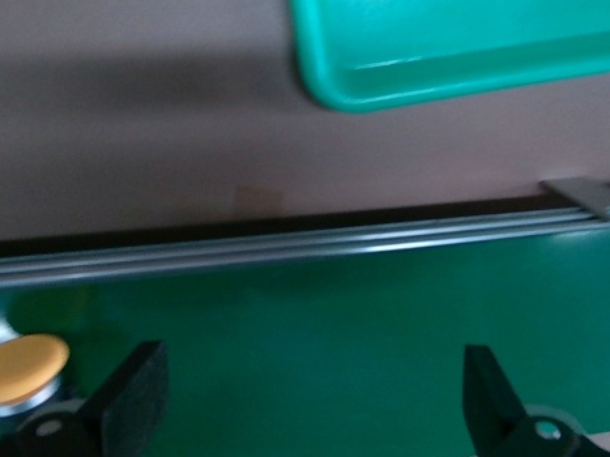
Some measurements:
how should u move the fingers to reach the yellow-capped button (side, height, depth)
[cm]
left by 13.8, down by 3.4, forward by 6.0
